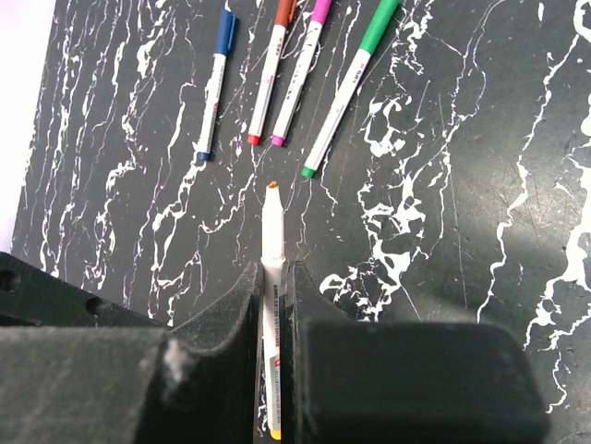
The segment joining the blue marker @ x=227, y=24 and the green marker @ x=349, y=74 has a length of 145 millimeters.
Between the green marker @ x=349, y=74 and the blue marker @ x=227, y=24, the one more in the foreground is the green marker.
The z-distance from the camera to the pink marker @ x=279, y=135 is 296 millimeters.
